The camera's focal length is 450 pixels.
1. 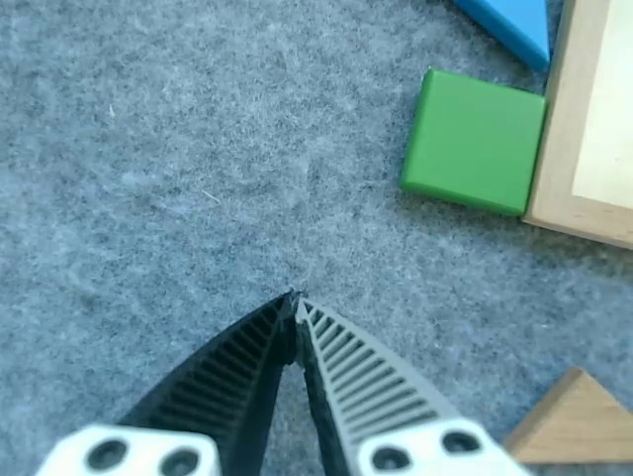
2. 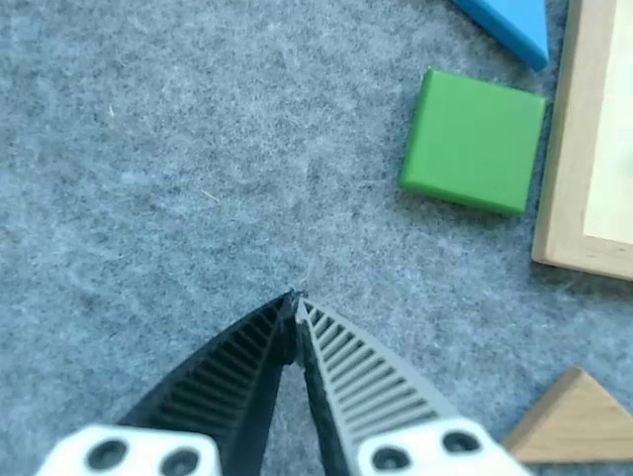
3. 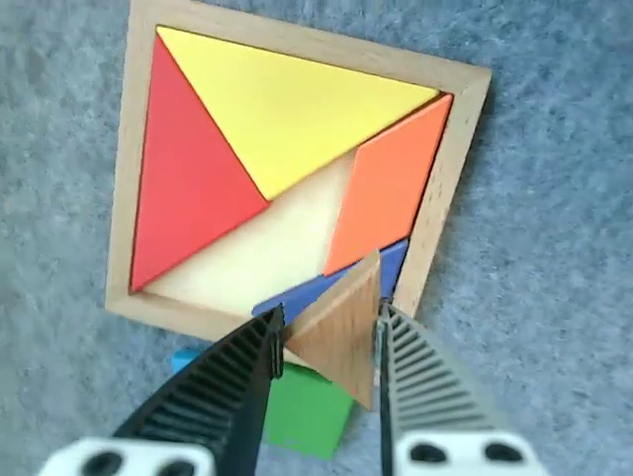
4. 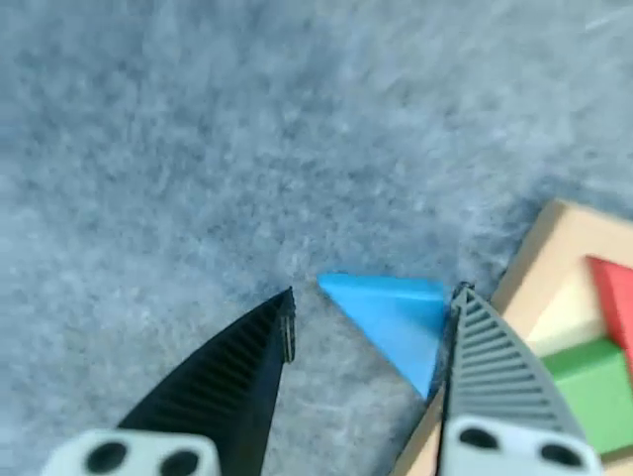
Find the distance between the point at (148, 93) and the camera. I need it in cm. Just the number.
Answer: 10.3
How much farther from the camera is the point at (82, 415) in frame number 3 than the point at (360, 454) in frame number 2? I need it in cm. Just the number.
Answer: 14.5
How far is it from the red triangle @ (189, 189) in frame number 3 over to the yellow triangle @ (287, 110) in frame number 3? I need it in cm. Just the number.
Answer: 4.6
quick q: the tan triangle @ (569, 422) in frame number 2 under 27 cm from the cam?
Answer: yes
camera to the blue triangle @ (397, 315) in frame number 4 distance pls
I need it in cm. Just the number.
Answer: 11.4
